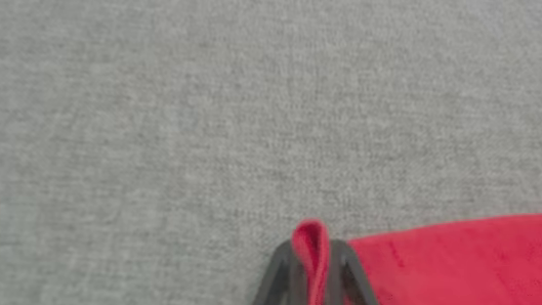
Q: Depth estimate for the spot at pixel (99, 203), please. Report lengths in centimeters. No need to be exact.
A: 11 cm
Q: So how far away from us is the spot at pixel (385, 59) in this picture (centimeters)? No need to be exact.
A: 15 cm
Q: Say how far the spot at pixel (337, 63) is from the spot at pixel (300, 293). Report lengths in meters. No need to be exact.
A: 0.08 m
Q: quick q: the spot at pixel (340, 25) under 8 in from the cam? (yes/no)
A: yes
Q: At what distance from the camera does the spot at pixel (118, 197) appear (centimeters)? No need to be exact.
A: 11 cm
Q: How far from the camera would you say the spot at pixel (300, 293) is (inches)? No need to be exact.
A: 3 in
